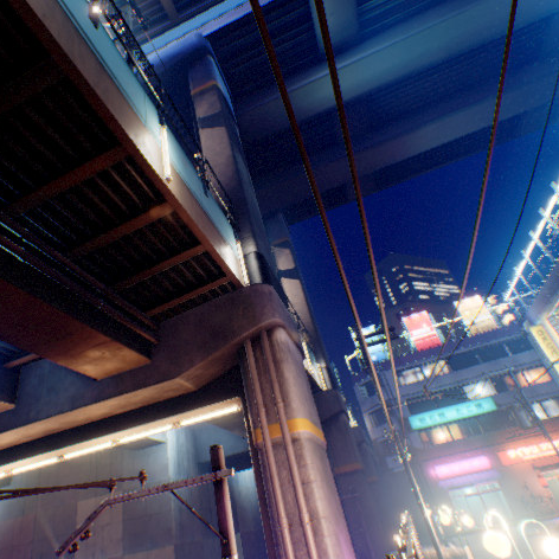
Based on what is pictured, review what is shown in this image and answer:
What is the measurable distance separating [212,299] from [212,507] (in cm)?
1742

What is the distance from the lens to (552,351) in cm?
2724

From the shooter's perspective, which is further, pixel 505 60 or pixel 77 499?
pixel 77 499

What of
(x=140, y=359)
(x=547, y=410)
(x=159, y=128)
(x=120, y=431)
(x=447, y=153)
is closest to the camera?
(x=159, y=128)

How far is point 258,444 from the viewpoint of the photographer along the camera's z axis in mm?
10193

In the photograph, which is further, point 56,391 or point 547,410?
point 547,410

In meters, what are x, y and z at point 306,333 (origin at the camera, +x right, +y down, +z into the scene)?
(1.55, 3.45, 24.38)

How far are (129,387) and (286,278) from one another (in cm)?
1871

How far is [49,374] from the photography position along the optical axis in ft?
40.9

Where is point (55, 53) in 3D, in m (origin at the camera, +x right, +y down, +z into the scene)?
(-3.47, -3.47, 5.53)

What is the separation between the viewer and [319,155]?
2932 cm

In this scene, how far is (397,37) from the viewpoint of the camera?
22.7m

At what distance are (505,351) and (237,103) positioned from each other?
115 ft

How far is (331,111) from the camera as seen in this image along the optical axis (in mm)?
25104

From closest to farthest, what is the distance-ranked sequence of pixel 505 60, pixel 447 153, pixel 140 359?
pixel 505 60, pixel 140 359, pixel 447 153

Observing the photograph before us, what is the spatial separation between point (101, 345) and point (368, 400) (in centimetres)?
3687

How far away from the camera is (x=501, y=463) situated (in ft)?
117

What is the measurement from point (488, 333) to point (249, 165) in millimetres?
29950

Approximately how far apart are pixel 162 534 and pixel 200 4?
26747 mm

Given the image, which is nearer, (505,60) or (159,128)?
(505,60)

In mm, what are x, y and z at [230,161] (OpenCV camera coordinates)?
(-2163, -4972, 15958)

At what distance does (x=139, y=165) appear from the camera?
751 centimetres

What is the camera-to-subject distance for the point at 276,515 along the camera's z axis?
9.31 metres
